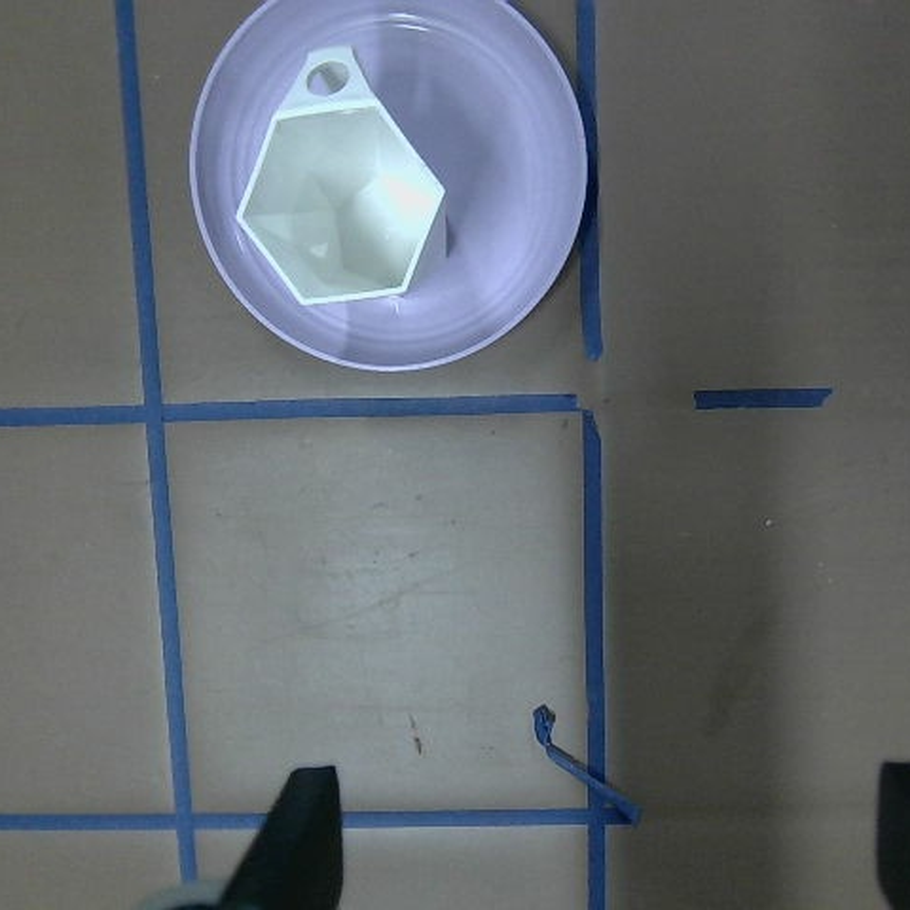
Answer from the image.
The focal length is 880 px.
> To grab the plate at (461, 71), do I steer left or right?
Hmm, left.
> which way in the cam pic up or down so the jaws face the plate
Up from the camera's view.
> In the approach direction, what's the distance between the fingertips and the plate in cm?
It's 32.4 centimeters.
